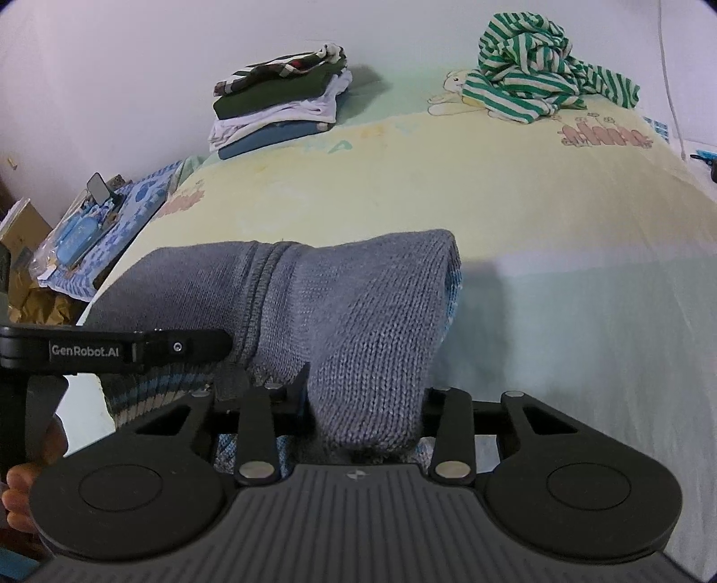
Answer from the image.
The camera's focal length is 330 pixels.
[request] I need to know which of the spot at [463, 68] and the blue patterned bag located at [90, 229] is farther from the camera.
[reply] blue patterned bag located at [90, 229]
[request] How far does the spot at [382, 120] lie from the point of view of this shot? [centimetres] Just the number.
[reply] 45.0
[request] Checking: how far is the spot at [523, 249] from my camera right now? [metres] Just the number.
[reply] 0.215
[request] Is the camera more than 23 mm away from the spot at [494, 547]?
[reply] Yes
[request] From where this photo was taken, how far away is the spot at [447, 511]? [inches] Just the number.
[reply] 1.8
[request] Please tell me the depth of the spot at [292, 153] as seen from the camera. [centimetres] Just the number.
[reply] 46.0
